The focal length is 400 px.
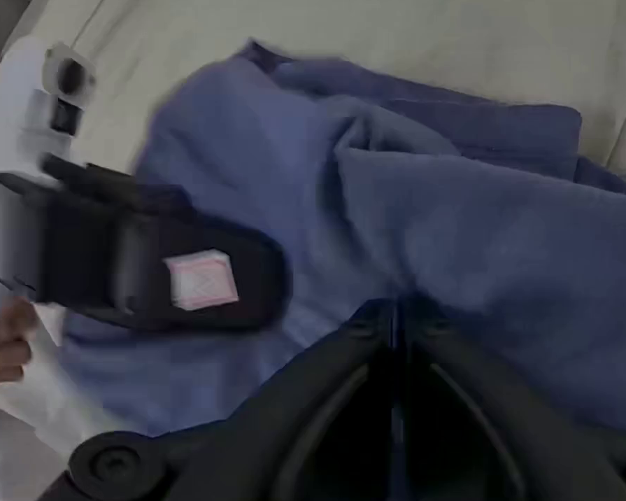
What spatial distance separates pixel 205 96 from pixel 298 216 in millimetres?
82

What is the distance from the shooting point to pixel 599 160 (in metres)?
0.106

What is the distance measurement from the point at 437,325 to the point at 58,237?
12.7 centimetres

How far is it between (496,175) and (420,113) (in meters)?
0.041

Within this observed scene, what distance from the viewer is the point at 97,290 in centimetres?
13.9

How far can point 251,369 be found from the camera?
164 millimetres

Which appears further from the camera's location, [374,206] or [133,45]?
[133,45]

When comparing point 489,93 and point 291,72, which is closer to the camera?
point 489,93

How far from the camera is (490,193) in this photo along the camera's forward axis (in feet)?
0.354

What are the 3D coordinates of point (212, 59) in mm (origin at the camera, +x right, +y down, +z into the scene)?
(-63, -107, 211)

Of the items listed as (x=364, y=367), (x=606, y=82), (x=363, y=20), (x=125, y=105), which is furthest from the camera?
(x=125, y=105)

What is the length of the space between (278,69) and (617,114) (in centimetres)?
14.7

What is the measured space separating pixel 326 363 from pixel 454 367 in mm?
26

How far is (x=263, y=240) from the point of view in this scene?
0.155 m

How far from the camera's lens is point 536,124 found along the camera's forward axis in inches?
4.38

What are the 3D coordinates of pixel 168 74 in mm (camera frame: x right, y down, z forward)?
(-98, -106, 231)

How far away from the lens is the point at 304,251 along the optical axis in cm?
15.1

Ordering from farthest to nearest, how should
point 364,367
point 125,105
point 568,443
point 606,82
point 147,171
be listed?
point 125,105, point 147,171, point 606,82, point 364,367, point 568,443

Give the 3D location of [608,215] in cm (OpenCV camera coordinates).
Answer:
(8.4, -0.5, 9.4)

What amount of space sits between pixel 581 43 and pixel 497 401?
132 mm

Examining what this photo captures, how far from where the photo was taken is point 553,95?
0.115 m

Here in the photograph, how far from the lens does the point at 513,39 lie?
124 mm

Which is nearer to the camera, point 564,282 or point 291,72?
point 564,282
